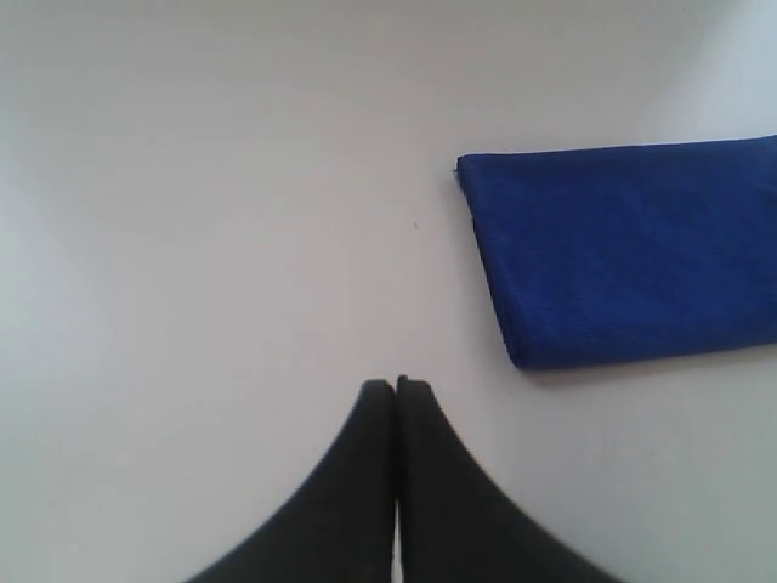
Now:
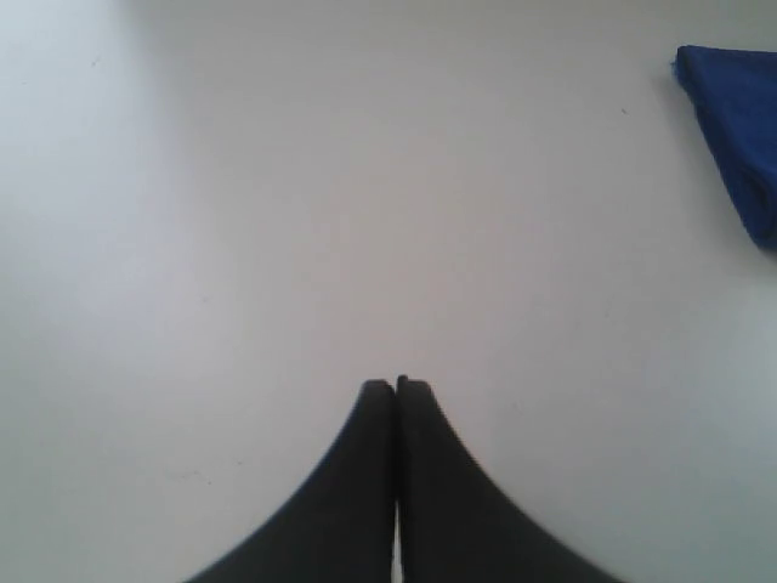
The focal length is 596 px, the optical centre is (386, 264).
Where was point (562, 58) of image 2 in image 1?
[364, 163]
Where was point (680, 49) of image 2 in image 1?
[459, 159]
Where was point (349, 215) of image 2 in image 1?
[180, 385]
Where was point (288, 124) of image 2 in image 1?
[110, 277]
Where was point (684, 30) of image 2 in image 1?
[466, 120]
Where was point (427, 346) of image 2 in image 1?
[259, 519]
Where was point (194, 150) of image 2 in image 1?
[17, 325]
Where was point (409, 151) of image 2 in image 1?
[231, 296]
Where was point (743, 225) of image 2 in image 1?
[504, 342]
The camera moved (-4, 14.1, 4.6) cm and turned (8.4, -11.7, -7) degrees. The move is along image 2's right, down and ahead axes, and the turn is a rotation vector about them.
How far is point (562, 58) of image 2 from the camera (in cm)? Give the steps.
Same point in image 1: (364, 163)
Lens distortion: small
Without the rotation = (364, 163) rotated by (-8.4, 11.7, 7) degrees = (493, 256)
Disparity in y = 256 - 58 = 198 px
Pixels from centre = 256 - 264 = -8 px
Depth = (focal length × move down - pixels from centre × move ahead) / disparity = (596 × 14.1 - (-8) × 4.6) / 198 = (8403.6 - (-36.8)) / 198 = 8440.4 / 198 = 42.6 cm
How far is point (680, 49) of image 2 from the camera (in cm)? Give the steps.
Same point in image 1: (459, 159)
Lens distortion: small
Without the rotation = (459, 159) rotated by (-8.4, 11.7, 7) degrees = (593, 262)
Disparity in y = 262 - 49 = 213 px
Pixels from centre = 262 - 264 = -2 px
Depth = (focal length × move down - pixels from centre × move ahead) / disparity = (596 × 14.1 - (-2) × 4.6) / 213 = (8403.6 - (-9.2)) / 213 = 8412.8 / 213 = 39.5 cm
